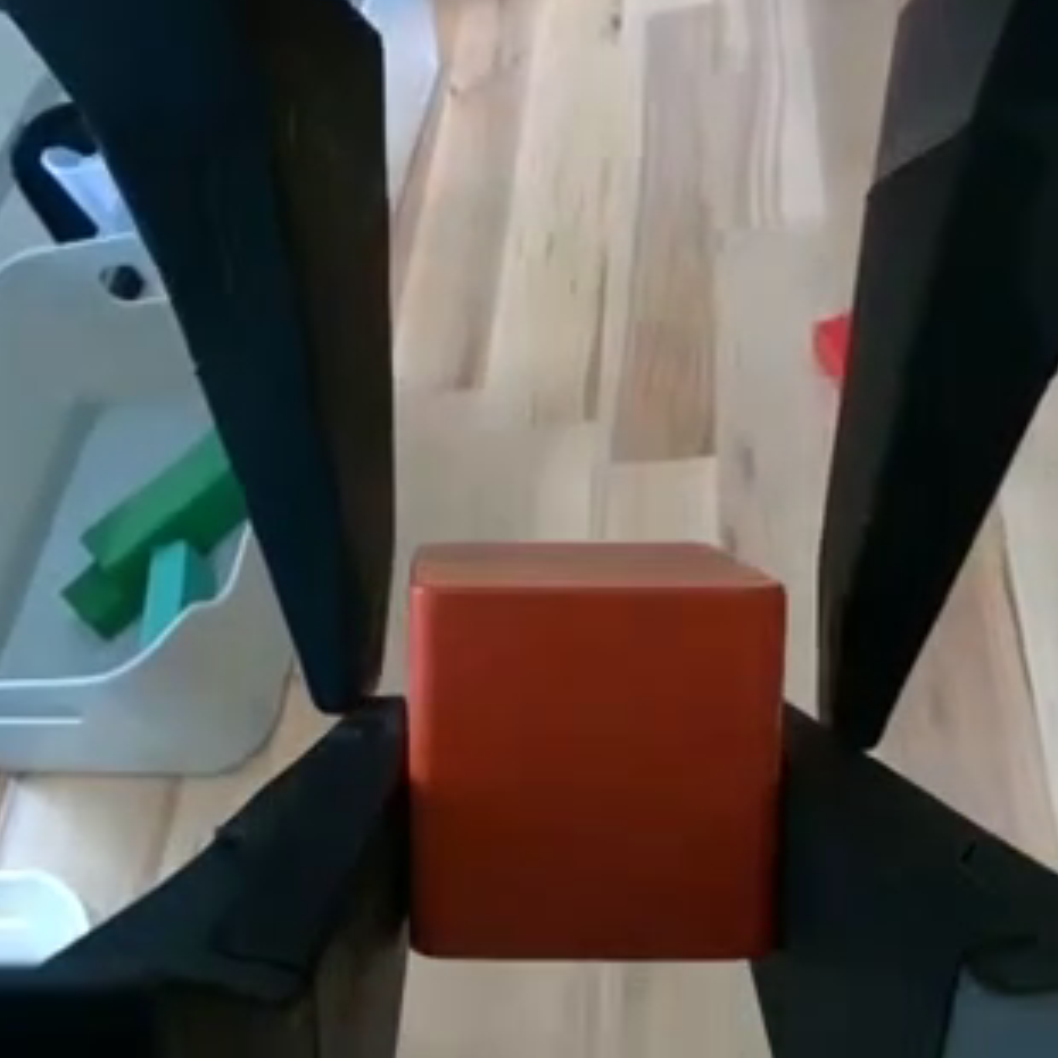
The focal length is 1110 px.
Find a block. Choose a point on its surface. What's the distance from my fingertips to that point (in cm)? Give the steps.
Where the fingertips would meet: pixel (573, 756), depth: about 11.0 cm
Block: pixel (595, 650), depth: about 9.4 cm
Ahead = object depth - fingertip depth = 9.4 - 11.0 = -1.6 cm
Right of the fingertips: about 0.0 cm
Down from the fingertips: about -1.2 cm
Straight-line distance = sqrt(ahead^2 + right^2 + down^2) = sqrt((-1.6)^2 + 0.0^2 + (-1.2)^2) = 2.0 cm
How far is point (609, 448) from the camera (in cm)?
40.7
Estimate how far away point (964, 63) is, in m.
0.085
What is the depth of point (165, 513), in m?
0.408
